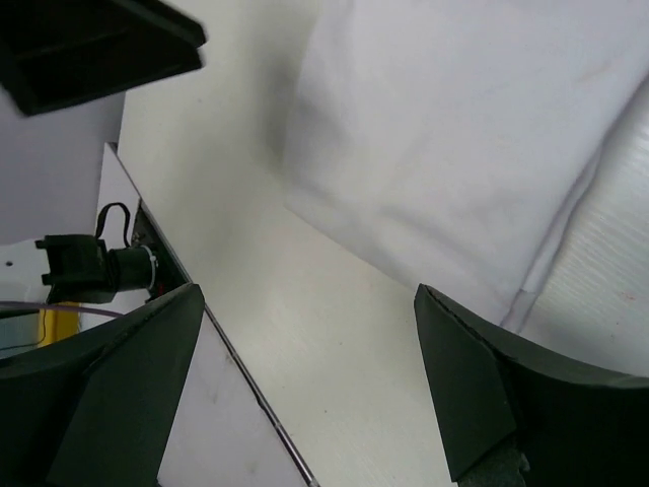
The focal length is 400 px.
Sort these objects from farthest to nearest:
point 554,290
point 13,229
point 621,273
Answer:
point 13,229
point 554,290
point 621,273

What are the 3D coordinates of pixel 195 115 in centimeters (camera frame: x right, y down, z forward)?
(-16.0, -16.6, 48.8)

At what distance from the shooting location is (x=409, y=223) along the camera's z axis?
0.899 feet

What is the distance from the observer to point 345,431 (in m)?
0.335

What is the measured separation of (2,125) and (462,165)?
2.387 feet

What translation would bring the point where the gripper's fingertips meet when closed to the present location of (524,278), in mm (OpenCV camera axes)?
(118, 0, 71)

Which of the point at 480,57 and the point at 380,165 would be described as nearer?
the point at 480,57

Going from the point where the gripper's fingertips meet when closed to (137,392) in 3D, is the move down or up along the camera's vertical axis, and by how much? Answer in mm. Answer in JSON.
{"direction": "down", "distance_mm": 19}

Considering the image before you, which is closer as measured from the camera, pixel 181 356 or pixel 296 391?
pixel 181 356

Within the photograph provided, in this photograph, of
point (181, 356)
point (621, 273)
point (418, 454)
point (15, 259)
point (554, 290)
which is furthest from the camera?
point (15, 259)

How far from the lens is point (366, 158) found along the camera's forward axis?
0.297 m

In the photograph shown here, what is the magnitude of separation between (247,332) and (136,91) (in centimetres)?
44.7

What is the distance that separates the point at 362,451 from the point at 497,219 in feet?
0.709

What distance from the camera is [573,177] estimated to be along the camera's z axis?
0.655ft

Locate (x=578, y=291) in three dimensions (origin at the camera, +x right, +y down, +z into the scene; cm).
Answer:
(13.0, 2.2, 20.2)

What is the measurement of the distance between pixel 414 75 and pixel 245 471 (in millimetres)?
446

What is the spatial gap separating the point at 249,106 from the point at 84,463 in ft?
1.231

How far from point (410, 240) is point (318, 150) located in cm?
11.6

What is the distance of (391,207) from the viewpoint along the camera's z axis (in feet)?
0.928

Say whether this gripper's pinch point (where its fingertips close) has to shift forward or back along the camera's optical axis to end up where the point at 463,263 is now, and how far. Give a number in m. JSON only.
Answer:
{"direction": "forward", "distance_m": 0.097}

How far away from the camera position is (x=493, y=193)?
23.0cm

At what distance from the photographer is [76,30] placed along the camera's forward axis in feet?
0.582

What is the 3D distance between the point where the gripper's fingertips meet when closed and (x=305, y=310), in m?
0.216

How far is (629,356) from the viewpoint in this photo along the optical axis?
0.619 ft

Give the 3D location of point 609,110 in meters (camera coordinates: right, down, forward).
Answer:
(0.136, -0.066, 0.187)

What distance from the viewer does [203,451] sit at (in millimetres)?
539

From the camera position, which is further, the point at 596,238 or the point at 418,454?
the point at 418,454
